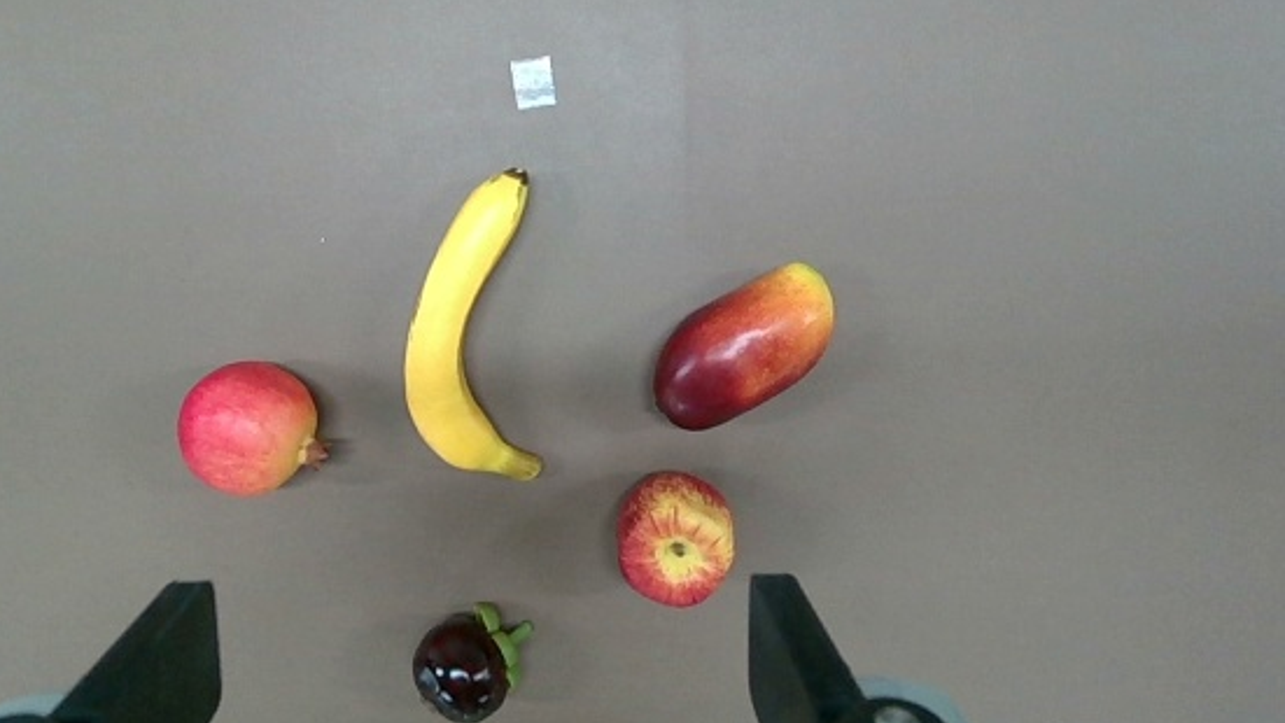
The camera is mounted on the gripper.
To bring the oval red-yellow mango-like fruit at (759, 339) to the small white tag, should the robot move it toward the left or the right side of the image?
[A] left [B] right
[A] left
With the gripper fingers opening to 10cm, is the oval red-yellow mango-like fruit at (759, 339) narrow enough to fit between them?
[A] Yes [B] No
[A] Yes
Moving the banana horizontally to reach the oval red-yellow mango-like fruit at (759, 339): right or left?
[A] left [B] right
[B] right
